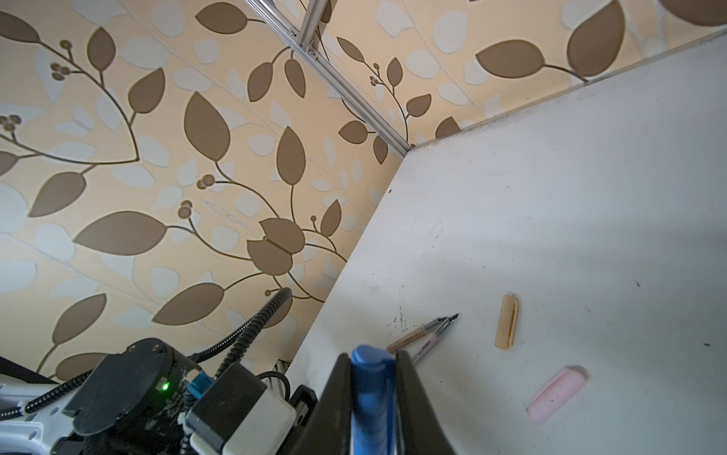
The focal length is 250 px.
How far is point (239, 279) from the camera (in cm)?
68.0
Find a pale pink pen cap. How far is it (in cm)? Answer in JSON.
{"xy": [569, 380], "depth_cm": 22.4}
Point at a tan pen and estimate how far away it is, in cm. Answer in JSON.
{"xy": [432, 324], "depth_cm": 37.0}
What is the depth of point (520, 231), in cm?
35.1
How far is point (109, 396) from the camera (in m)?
0.170
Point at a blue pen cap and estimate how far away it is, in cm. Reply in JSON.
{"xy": [372, 361], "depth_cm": 8.4}
